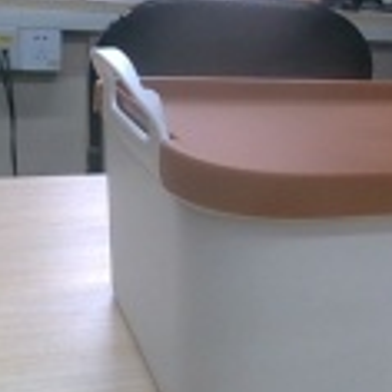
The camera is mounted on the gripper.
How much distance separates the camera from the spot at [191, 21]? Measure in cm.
~104.0 centimetres.
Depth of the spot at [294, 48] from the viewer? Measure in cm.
~108.1 centimetres.
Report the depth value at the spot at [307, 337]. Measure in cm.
~21.4 centimetres.
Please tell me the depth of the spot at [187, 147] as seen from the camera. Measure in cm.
~20.4 centimetres.
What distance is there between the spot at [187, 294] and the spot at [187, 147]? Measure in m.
~0.045 metres.
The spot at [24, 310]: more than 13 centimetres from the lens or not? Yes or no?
Yes.
